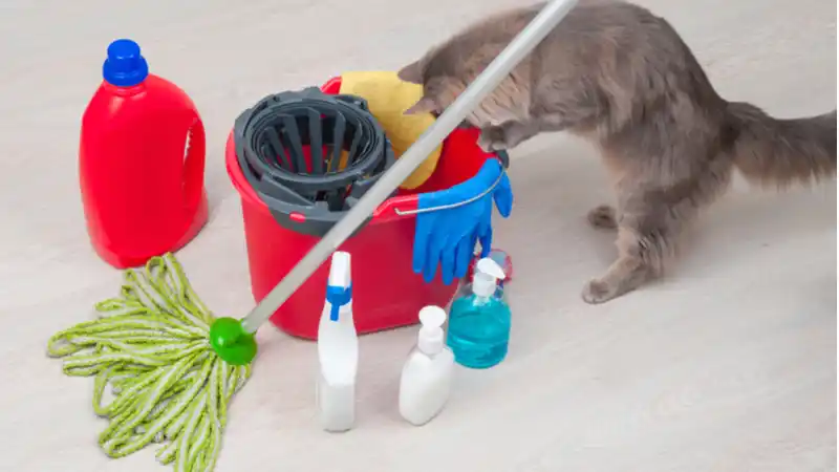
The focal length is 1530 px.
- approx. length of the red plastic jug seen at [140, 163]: 0.3 m.
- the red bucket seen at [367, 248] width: 0.3 m.
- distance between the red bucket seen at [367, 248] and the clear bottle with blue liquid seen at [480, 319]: 0.2 m.
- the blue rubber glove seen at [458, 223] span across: 0.1 m.
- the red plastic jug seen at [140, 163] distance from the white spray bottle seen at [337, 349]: 0.4 m.
